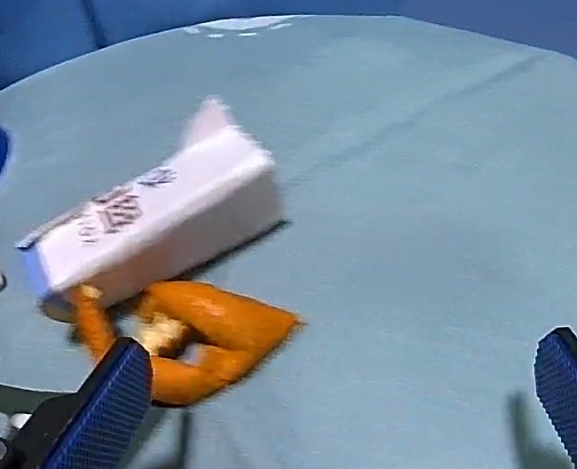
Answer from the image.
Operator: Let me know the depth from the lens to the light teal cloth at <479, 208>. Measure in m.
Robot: 0.182m
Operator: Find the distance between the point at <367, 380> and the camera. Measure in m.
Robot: 0.152m
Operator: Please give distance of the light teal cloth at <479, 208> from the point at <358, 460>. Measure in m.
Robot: 0.096m
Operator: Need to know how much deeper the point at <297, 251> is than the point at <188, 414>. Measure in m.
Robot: 0.029m
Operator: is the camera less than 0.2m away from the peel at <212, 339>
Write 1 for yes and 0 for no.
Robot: 1
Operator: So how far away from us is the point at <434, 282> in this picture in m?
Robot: 0.168m
